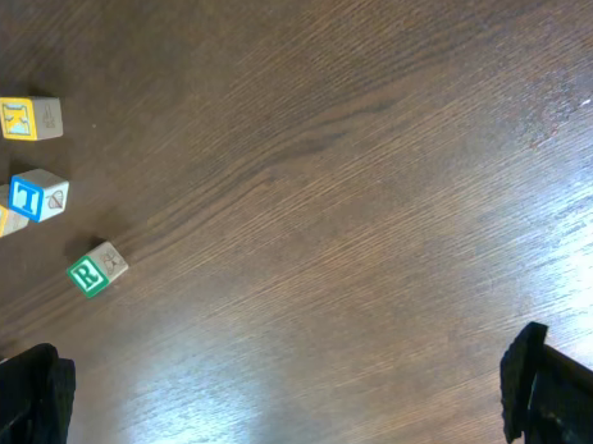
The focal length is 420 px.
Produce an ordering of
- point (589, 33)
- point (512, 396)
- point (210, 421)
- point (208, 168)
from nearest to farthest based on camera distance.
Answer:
point (512, 396), point (589, 33), point (208, 168), point (210, 421)

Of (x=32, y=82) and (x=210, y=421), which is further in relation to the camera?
(x=210, y=421)

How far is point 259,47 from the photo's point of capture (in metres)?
0.281

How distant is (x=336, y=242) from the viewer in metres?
0.318

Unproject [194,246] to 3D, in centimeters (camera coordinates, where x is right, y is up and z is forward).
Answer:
(-8.5, -2.0, 33.8)

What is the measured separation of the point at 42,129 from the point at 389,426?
37.4cm

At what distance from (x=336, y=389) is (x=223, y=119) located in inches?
9.60

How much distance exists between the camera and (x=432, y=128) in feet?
0.925

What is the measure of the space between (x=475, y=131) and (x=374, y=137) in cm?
6.4

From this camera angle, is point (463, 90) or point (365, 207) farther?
point (365, 207)

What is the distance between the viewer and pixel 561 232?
29.1 cm

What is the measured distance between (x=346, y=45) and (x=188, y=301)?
0.784 ft

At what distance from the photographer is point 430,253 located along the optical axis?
0.310m

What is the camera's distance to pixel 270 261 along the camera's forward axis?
13.06 inches

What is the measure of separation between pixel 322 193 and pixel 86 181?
19.6 cm

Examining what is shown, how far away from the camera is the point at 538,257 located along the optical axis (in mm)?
299

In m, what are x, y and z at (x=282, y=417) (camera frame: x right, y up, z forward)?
(-0.013, -0.180, 0.381)

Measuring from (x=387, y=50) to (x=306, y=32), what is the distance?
0.176 ft

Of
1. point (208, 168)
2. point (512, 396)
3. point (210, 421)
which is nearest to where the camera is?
point (512, 396)

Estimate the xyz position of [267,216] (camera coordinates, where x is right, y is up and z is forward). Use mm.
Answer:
(-23, 4, 320)

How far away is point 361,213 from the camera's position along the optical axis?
1.010ft

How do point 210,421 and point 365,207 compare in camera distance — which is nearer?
point 365,207

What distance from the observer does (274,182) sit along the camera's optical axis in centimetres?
31.0
